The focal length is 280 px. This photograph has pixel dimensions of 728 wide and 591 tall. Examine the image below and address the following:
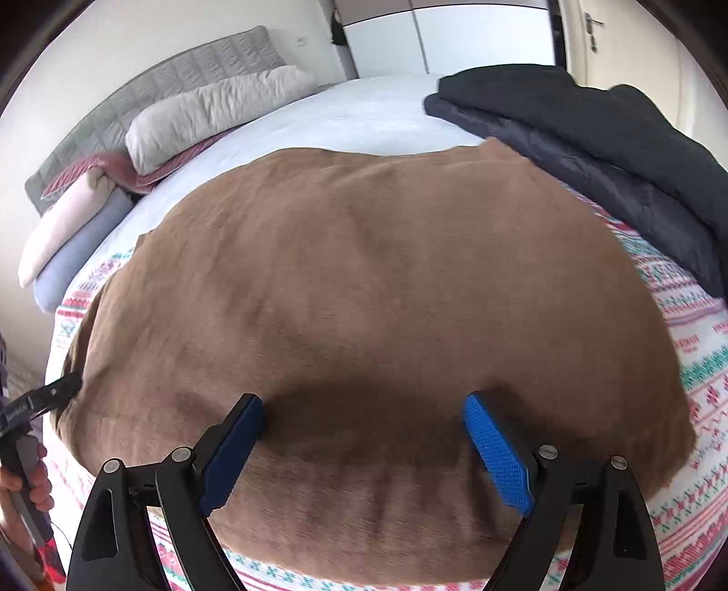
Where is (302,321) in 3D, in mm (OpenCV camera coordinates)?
(-31, 2, 137)

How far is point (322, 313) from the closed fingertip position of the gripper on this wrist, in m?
0.045

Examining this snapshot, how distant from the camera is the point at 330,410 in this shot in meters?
0.114

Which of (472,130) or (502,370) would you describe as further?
(472,130)

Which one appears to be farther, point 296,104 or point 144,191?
point 296,104

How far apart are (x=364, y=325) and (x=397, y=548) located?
98mm

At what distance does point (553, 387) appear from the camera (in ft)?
0.326

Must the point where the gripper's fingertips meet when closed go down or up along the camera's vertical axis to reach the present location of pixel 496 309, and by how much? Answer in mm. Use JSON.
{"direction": "up", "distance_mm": 40}

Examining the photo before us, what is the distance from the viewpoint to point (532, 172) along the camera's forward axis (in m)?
0.171

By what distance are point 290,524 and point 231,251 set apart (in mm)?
168

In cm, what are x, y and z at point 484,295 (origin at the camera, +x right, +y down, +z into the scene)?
(5.8, -1.1, 12.8)

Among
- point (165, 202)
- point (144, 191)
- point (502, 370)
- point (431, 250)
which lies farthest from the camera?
point (144, 191)

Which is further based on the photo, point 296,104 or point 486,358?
point 296,104

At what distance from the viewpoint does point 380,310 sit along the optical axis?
0.133 m

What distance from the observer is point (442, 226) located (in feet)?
0.508

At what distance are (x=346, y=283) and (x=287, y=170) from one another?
15.0 centimetres

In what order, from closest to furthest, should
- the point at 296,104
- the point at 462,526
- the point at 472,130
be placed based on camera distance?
the point at 462,526 < the point at 472,130 < the point at 296,104

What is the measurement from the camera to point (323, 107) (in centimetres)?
69.0

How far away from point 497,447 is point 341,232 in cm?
13.8

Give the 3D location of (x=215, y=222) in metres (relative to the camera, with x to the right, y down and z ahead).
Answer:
(-0.123, -0.078, 0.198)

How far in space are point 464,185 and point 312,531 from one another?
0.216 m

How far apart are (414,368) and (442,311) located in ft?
0.101

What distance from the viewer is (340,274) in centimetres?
14.7

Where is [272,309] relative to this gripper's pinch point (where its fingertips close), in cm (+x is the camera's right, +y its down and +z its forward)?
(-5.1, -4.1, 1.4)

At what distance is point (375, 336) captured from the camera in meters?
0.127

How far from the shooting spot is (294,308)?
0.141 meters

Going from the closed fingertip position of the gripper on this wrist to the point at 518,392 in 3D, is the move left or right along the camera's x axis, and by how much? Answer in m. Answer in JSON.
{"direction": "right", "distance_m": 0.063}
